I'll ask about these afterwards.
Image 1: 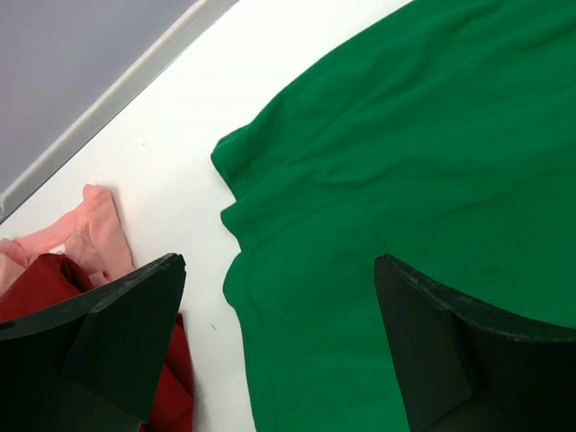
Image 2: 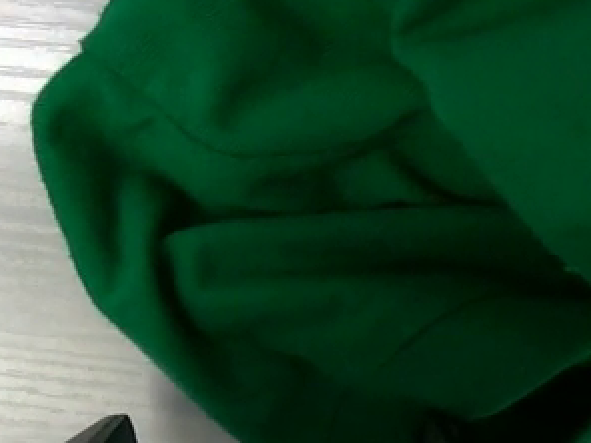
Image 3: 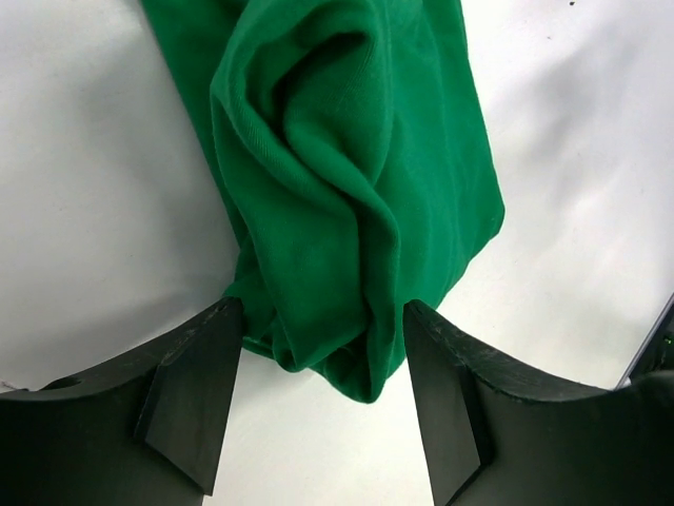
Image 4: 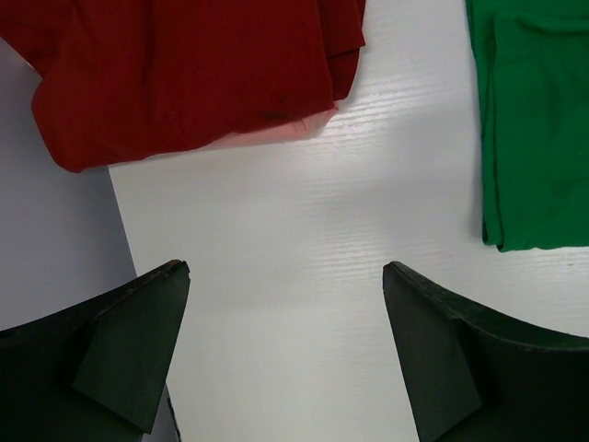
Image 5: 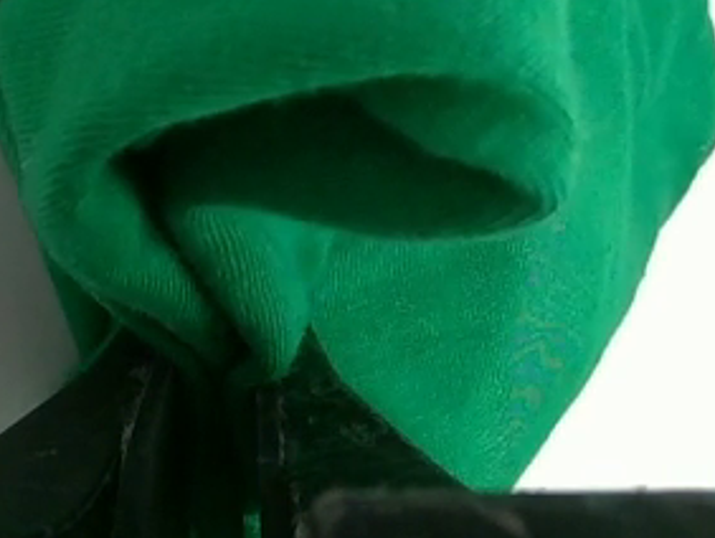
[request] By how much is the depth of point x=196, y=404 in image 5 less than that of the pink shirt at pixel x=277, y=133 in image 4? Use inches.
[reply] 5.5 inches
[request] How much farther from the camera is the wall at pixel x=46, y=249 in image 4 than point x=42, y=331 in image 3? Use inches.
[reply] 6.2 inches
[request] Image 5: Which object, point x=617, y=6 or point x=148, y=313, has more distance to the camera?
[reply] point x=617, y=6
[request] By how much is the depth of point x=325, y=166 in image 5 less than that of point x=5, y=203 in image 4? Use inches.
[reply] 6.1 inches
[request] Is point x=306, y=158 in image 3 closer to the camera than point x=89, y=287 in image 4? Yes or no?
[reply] yes
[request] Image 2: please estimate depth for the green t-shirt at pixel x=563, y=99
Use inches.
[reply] ~3.8 inches
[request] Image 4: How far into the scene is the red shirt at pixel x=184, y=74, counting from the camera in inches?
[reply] ~8.8 inches
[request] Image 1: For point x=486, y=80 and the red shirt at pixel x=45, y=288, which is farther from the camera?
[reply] the red shirt at pixel x=45, y=288
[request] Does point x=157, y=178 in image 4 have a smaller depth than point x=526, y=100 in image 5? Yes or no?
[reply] no
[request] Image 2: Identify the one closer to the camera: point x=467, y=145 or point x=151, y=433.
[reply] point x=467, y=145
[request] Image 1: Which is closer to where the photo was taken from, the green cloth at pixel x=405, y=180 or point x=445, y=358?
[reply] point x=445, y=358
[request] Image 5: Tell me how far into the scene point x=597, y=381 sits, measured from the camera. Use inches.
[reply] ~11.8 inches
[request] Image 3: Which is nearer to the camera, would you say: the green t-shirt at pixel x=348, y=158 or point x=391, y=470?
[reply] the green t-shirt at pixel x=348, y=158
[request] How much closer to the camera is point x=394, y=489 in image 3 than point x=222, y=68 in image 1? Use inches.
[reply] 2.1 inches
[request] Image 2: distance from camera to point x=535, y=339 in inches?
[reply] ~5.1 inches
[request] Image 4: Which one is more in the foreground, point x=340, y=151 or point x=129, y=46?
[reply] point x=129, y=46
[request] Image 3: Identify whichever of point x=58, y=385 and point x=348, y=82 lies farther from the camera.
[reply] point x=348, y=82
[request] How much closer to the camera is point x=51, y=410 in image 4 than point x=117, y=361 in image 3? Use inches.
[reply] 0.8 inches
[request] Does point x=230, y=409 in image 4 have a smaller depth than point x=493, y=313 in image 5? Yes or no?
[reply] no
